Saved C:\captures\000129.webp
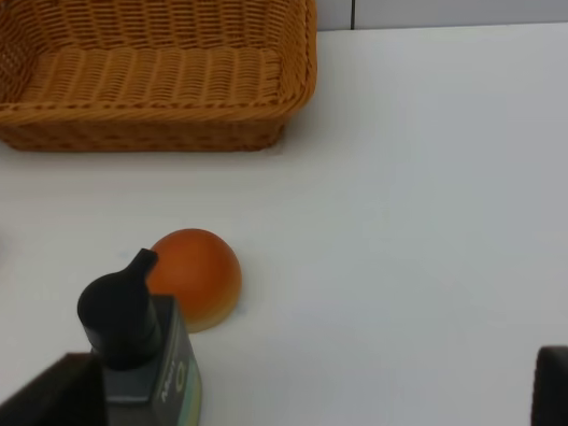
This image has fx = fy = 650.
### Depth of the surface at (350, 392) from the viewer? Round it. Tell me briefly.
Roughly 40cm from the viewpoint.

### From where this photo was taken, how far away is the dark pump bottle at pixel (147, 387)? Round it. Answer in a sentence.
The camera is 29cm from the dark pump bottle at pixel (147, 387).

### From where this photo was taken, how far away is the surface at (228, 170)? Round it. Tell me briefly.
Maybe 54cm.

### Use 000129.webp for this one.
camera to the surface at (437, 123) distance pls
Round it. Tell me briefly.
Around 57cm.

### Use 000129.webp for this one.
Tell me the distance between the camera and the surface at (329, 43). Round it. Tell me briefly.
Estimated at 66cm.

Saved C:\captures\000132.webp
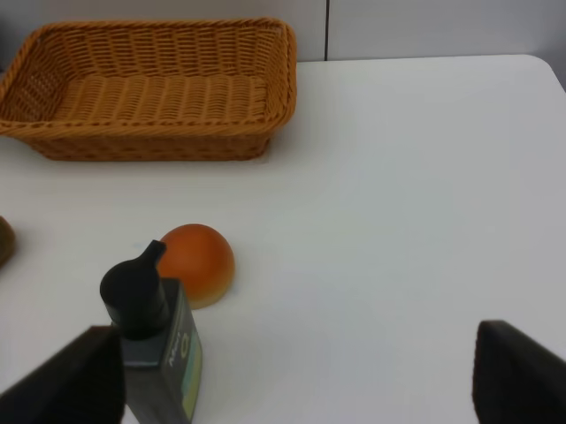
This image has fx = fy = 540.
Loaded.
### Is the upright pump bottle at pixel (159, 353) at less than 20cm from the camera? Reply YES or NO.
NO

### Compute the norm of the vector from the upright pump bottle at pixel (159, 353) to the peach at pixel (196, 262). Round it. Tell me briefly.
Around 12cm, point to point.

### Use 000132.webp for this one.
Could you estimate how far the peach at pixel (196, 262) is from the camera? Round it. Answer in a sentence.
Its depth is about 41cm.

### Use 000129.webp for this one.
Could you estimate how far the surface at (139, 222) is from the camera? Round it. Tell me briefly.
Estimated at 50cm.

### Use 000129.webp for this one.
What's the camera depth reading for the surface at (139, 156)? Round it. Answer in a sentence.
The surface at (139, 156) sits about 55cm away.

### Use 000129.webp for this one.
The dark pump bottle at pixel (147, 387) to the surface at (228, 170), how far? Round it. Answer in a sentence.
It's about 27cm.

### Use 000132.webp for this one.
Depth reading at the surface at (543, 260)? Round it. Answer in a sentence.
It's roughly 46cm from the lens.

